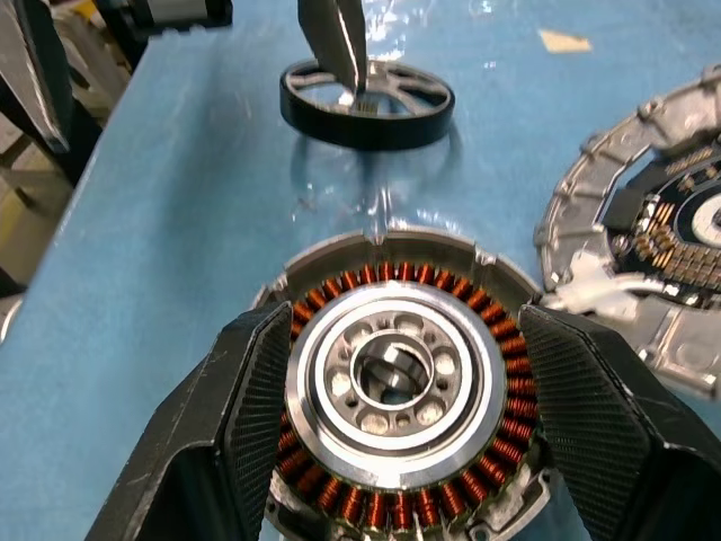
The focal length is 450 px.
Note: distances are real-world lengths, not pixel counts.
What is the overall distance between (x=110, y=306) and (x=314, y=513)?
0.126 metres

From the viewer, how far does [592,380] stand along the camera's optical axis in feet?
0.244

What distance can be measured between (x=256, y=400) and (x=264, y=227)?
13.2cm

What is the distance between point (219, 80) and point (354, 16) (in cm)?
16.8

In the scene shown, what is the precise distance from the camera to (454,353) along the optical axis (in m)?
0.122

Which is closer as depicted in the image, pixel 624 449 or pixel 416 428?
pixel 624 449

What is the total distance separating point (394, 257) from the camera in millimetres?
146

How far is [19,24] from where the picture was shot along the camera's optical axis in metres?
0.101

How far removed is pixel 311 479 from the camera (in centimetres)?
11.0

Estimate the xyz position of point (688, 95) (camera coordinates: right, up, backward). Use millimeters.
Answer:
(98, 52, -127)

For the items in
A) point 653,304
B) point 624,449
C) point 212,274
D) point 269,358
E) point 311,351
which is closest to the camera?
point 624,449

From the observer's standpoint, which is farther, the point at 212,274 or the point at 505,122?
the point at 505,122

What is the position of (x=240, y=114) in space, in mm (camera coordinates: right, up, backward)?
(-63, 91, -253)

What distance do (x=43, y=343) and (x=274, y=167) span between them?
0.408 ft

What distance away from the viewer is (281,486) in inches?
4.38

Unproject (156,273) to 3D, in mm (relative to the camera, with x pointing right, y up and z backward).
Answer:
(-83, 0, -190)

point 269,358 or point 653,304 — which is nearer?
point 269,358

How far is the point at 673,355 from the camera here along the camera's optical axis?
99mm

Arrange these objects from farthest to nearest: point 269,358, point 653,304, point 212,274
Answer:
point 212,274 → point 653,304 → point 269,358

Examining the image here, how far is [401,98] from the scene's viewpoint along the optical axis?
197 mm

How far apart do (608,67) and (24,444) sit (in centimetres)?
31.2

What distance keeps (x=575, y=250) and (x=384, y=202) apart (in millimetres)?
89

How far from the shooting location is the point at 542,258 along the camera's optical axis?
5.18 inches
